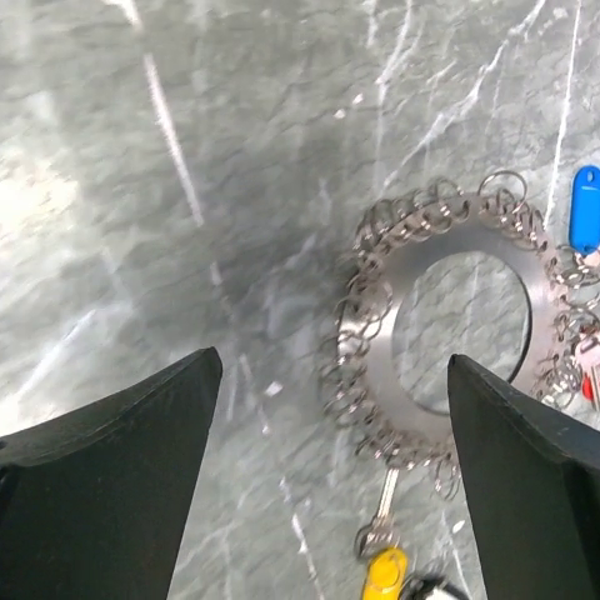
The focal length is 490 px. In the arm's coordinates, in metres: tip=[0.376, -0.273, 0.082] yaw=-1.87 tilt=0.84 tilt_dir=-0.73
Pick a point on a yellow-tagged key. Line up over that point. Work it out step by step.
Yellow-tagged key: pixel (390, 565)
Where the gripper would land: (270, 323)
Error right in the image ≈ 0.062 m
Error up in the image ≈ -0.132 m
Image right, in the arm's axes = (cos(yaw), sin(yaw)) = (cos(-1.87), sin(-1.87)) = (-0.295, -0.956)
Image up, in the arm's axes = (-sin(yaw), cos(yaw)) = (0.956, -0.295)
Move = error right × image right + error up × image up = 0.062 × (-0.295, -0.956) + (-0.132) × (0.956, -0.295) = (-0.144, -0.020) m
Target = tip + move = (0.376, -0.273) + (-0.144, -0.020) = (0.232, -0.293) m
Length of the move = √((-0.144)² + (-0.020)²) = 0.145 m
Lined up before moving (within 0.02 m)? 0.145 ≥ 0.02, so no
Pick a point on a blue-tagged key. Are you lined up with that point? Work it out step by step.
Blue-tagged key: pixel (586, 213)
Where the gripper would land: (270, 323)
Error right in the image ≈ 0.175 m
Error up in the image ≈ 0.052 m
Image right, in the arm's axes = (cos(yaw), sin(yaw)) = (cos(-1.87), sin(-1.87)) = (-0.295, -0.956)
Image up, in the arm's axes = (-sin(yaw), cos(yaw)) = (0.956, -0.295)
Move = error right × image right + error up × image up = 0.175 × (-0.295, -0.956) + 0.052 × (0.956, -0.295) = (-0.002, -0.183) m
Target = tip + move = (0.376, -0.273) + (-0.002, -0.183) = (0.374, -0.456) m
Length of the move = √((-0.002)² + (-0.183)²) = 0.183 m
Lined up (within 0.02 m)? 0.183 ≥ 0.02, so no
